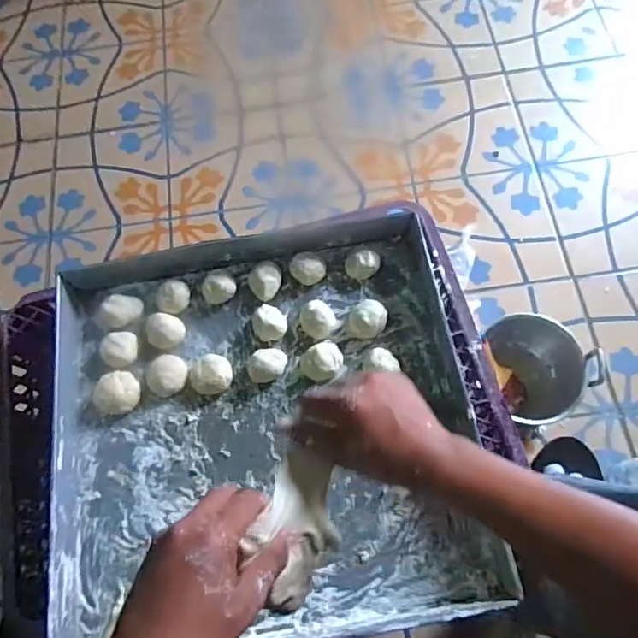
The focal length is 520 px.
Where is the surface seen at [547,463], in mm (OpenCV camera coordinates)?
(371, 235, 836)

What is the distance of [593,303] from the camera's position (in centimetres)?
94.2

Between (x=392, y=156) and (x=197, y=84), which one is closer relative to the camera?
(x=392, y=156)

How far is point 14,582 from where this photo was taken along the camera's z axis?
1.923ft

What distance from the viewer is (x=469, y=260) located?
958mm

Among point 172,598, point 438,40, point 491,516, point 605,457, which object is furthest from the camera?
point 438,40

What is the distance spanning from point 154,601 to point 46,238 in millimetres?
908

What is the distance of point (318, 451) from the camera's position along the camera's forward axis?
1.351 feet

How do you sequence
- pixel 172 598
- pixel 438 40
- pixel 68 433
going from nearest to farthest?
1. pixel 172 598
2. pixel 68 433
3. pixel 438 40

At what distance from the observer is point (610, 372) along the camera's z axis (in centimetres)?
89.3

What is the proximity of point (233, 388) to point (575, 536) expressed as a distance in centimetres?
40.4

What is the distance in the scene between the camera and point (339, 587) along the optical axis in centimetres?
54.4

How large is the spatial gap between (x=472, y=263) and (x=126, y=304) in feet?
2.024

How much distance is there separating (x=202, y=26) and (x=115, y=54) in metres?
0.212

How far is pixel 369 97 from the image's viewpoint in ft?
3.619

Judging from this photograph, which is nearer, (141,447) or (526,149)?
(141,447)

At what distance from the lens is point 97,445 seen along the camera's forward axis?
61.3cm

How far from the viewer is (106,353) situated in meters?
0.632

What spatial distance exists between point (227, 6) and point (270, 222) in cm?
60.7

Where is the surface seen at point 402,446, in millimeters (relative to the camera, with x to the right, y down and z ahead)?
(61, 94, 378)

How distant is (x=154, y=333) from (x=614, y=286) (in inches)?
32.30

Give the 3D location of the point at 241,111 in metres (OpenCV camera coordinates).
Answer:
(-0.172, -0.461, 1.146)
